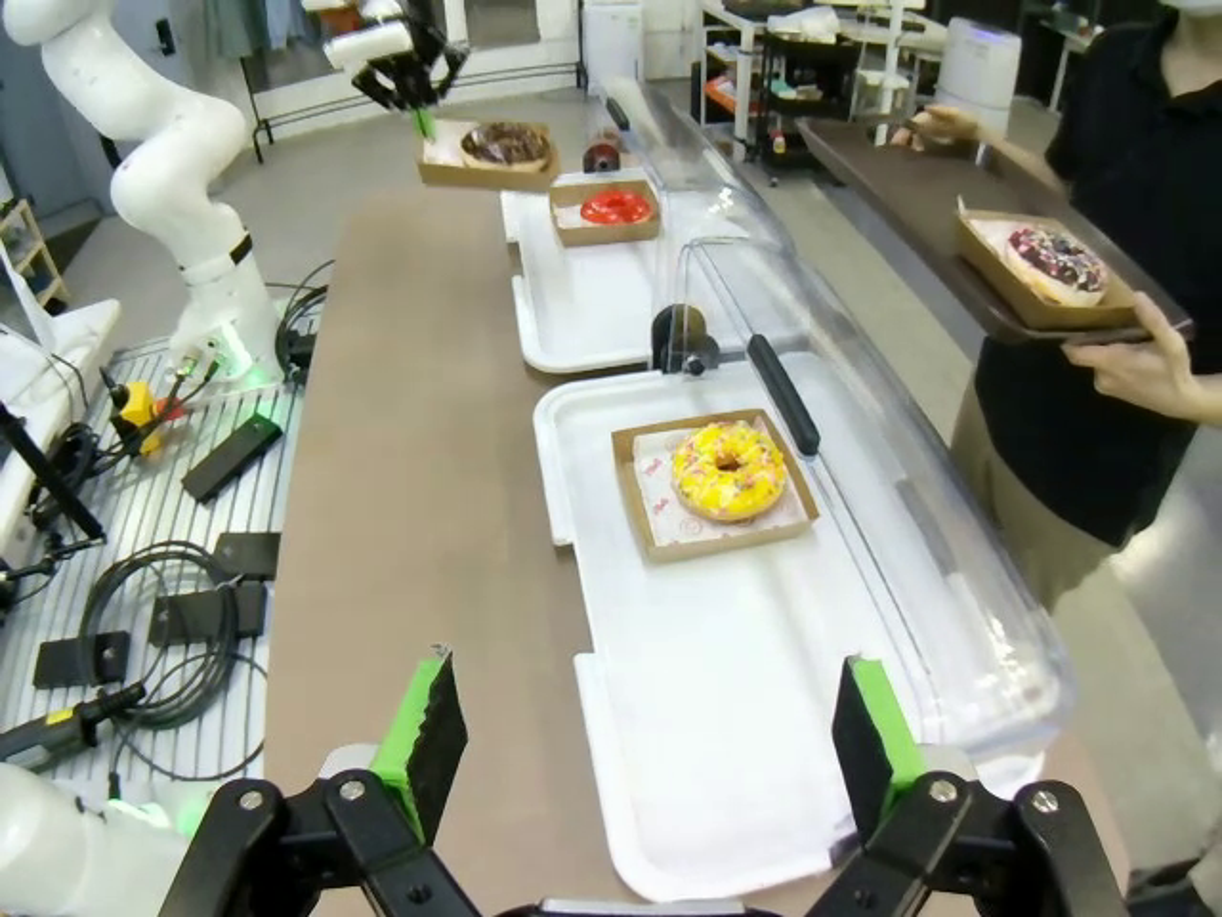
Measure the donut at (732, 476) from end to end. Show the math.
Physical size ≈ 9.2 cm
Edges: (672, 476), (783, 468)
Size in pixels = √((783 - 672)² + (476 - 468)²) = 111 px
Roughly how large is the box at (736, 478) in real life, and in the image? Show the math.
Physical size ≈ 14.9 cm
Edges: (624, 501), (798, 466)
Size in pixels = √((798 - 624)² + (501 - 466)²) = 177 px
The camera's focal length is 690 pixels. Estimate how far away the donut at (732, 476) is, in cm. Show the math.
Depth = focal length × physical size / size in pixels = 690 × 9.2 / 111 = 57.2 cm
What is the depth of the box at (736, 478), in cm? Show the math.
Depth = focal length × physical size / size in pixels = 690 × 14.9 / 177 = 58.1 cm
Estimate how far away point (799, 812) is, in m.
0.395
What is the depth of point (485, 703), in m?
0.467
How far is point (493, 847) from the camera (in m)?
0.399
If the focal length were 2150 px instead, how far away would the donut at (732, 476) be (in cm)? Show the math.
Depth = focal length × physical size / size in pixels = 2150 × 9.2 / 111 = 178.2 cm
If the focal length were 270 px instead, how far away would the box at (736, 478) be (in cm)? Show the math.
Depth = focal length × physical size / size in pixels = 270 × 14.9 / 177 = 22.7 cm
